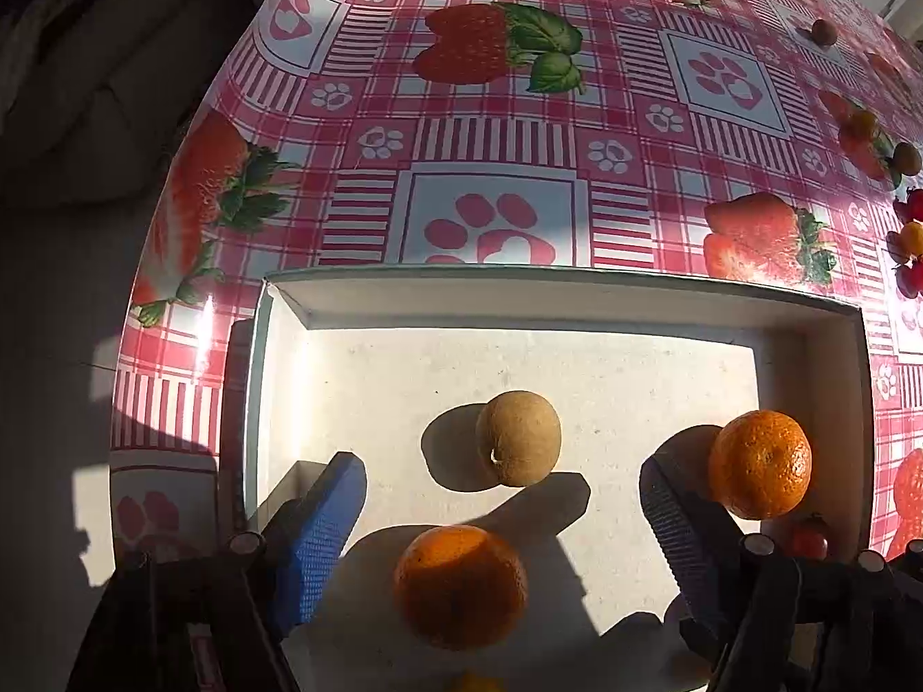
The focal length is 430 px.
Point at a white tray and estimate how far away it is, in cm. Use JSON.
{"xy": [835, 356], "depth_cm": 13.4}
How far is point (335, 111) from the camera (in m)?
0.164
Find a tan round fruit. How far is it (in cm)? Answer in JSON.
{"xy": [519, 439], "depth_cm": 11.6}
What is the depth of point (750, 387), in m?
0.147
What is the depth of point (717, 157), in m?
0.171
